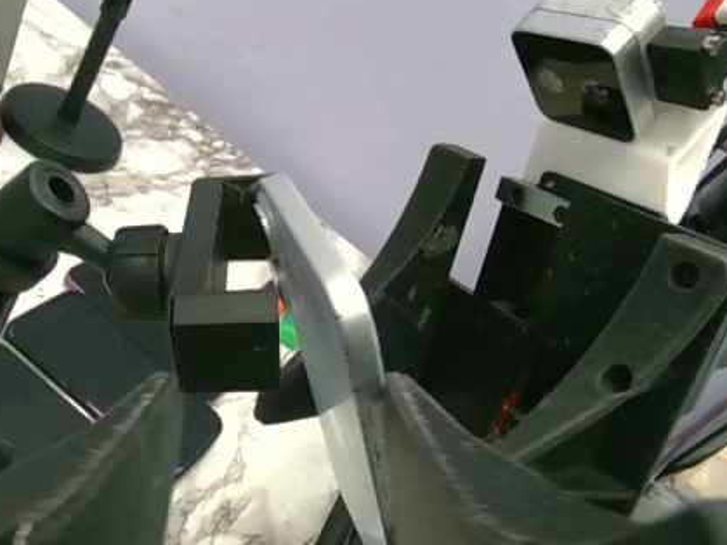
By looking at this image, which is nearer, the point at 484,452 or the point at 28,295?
the point at 484,452

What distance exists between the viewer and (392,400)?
0.126 meters

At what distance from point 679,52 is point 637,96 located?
1.7cm

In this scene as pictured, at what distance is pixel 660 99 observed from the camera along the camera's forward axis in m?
0.220

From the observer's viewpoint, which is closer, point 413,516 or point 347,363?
point 413,516

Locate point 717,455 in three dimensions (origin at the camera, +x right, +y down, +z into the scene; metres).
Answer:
(0.425, 0.221, 0.837)

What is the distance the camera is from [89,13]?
0.836 m

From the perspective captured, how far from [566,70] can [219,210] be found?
0.397ft

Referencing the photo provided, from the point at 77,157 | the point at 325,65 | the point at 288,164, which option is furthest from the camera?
the point at 288,164

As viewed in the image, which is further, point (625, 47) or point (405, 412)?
point (625, 47)

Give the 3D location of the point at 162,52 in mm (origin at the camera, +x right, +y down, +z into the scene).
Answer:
(-248, -269, 827)

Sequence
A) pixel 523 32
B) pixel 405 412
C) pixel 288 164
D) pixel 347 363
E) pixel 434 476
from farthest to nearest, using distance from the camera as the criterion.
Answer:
pixel 288 164 > pixel 523 32 > pixel 347 363 > pixel 405 412 > pixel 434 476

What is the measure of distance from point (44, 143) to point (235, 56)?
300 mm

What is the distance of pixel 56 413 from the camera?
0.396m

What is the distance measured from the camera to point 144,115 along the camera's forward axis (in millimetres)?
738

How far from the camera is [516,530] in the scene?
2.57 inches

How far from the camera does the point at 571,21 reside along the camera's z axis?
214mm

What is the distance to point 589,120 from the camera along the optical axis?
23.4cm

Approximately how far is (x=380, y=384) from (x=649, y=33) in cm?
13.5

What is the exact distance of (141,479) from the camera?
10.6 cm

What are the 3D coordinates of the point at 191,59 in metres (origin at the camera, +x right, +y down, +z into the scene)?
(-0.209, -0.257, 0.821)

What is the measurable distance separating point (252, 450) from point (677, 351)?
0.363 m

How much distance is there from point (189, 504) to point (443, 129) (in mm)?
502
